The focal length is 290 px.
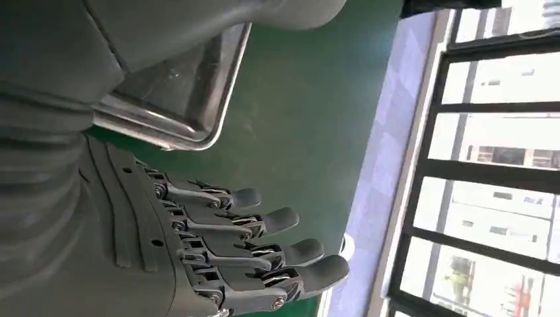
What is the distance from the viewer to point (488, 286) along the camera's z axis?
217.5 centimetres

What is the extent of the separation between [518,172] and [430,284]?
1.13 meters

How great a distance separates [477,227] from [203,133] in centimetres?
268.0

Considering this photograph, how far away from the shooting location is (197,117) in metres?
0.22

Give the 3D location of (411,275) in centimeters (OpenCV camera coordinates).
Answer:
(114.7, 100.0, 247.4)

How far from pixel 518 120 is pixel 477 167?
0.48 meters

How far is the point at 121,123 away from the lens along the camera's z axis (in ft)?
0.63

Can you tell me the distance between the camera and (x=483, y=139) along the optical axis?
237.8cm

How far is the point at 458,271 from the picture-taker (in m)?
2.30

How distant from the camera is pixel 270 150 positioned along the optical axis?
1.265 ft

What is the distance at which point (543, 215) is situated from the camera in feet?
6.70

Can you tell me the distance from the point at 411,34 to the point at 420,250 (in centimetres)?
179.3

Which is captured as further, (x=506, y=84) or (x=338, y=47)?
(x=506, y=84)

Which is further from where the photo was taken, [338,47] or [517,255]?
[517,255]

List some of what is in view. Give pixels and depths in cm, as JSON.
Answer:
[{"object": "pan", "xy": [178, 99], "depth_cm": 20.8}]

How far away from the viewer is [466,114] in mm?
2468

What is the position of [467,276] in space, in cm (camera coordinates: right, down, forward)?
(149.4, 92.7, 226.0)
